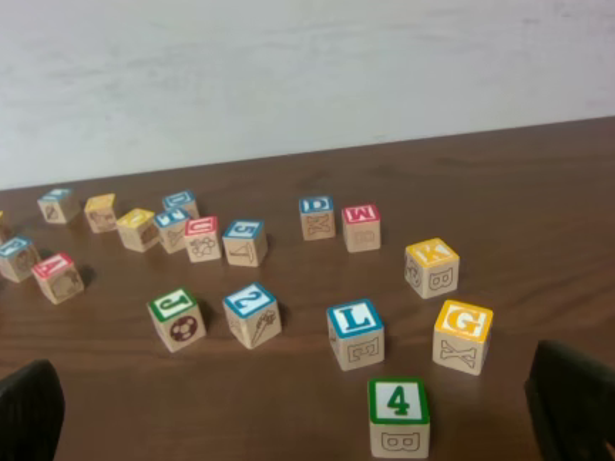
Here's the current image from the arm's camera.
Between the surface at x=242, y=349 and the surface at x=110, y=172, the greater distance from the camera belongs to the surface at x=110, y=172.
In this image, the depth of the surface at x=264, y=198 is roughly 52.6cm.
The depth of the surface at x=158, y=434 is 27.9cm.
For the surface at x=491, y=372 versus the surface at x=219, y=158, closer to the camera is the surface at x=491, y=372.
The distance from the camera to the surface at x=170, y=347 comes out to 33.3cm.
